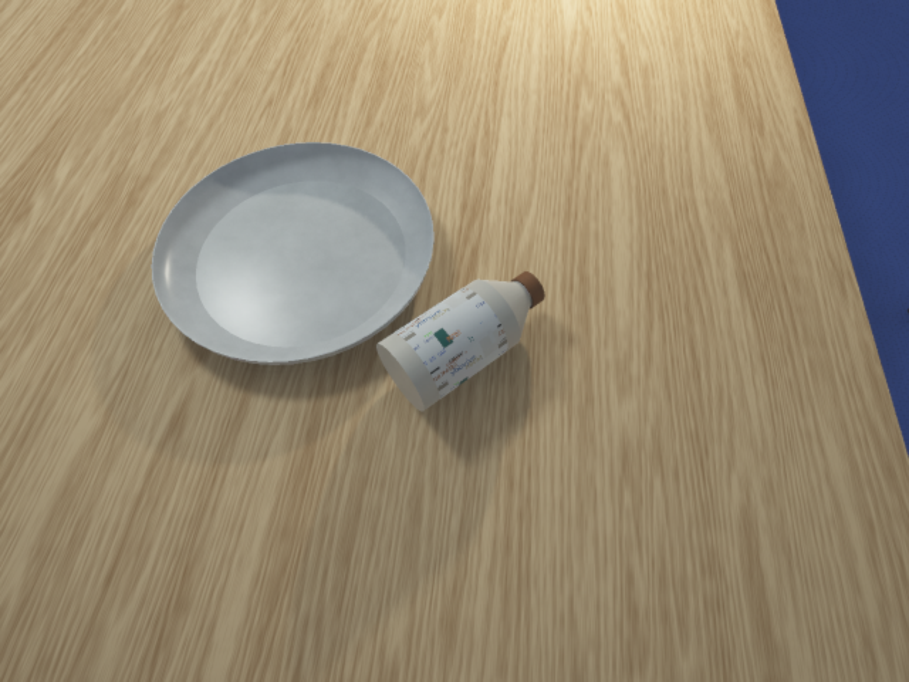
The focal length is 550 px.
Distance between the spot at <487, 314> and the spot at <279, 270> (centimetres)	22.0 cm
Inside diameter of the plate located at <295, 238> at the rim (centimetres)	25.4 cm
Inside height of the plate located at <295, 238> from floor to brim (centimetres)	2.6 cm
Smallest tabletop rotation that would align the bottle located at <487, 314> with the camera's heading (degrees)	52 degrees
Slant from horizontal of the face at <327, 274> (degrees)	0 degrees
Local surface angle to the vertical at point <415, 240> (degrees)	62 degrees
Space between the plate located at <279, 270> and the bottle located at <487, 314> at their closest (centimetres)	1.8 cm
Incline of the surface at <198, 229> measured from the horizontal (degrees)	27 degrees
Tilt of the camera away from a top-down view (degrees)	29 degrees
